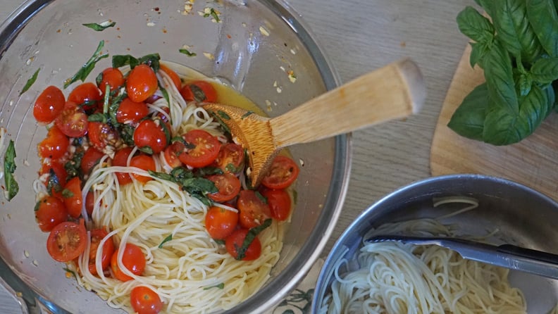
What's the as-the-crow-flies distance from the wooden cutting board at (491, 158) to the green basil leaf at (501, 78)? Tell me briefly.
roughly 113 millimeters

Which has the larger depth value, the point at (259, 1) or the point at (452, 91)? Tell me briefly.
The point at (452, 91) is more distant.

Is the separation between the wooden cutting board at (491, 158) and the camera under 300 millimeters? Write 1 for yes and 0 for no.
0

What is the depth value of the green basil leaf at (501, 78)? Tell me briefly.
The green basil leaf at (501, 78) sits about 638 millimeters away.

